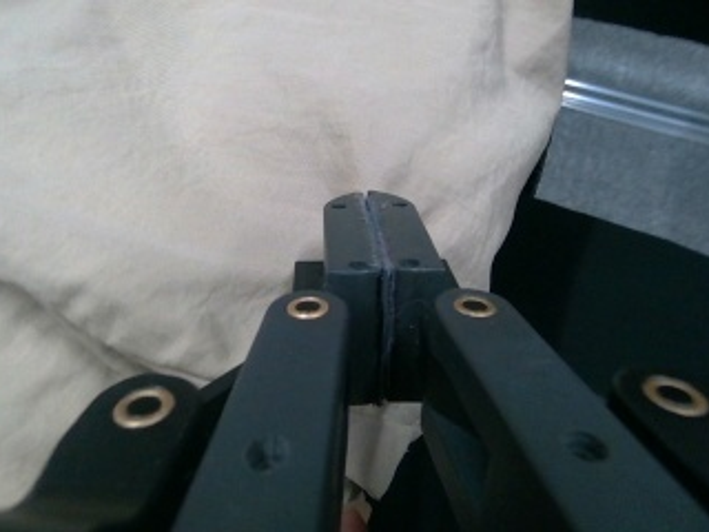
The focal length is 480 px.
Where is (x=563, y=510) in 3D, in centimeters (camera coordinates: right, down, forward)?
(2.0, 2.4, 4.7)

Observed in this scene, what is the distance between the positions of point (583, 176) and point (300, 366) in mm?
1029

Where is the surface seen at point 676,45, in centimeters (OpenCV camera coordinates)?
(74.5, -51.0, 112.8)

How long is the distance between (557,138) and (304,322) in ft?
3.473

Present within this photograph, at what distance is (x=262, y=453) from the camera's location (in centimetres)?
5.4

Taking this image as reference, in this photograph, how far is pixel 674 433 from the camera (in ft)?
0.188

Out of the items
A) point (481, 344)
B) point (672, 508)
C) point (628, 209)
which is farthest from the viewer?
point (628, 209)

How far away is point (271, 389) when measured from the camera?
2.42 inches

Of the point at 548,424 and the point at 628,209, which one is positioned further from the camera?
the point at 628,209

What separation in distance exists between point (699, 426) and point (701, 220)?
1071 mm

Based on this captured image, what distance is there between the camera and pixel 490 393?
62 mm

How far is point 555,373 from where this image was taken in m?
0.065

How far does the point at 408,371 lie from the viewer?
3.70 inches

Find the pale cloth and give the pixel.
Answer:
(145,167)

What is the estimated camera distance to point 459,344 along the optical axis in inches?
2.81

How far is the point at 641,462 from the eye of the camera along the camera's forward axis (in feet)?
0.170

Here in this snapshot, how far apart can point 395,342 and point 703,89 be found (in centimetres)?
129.5

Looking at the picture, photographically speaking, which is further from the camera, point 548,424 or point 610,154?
point 610,154
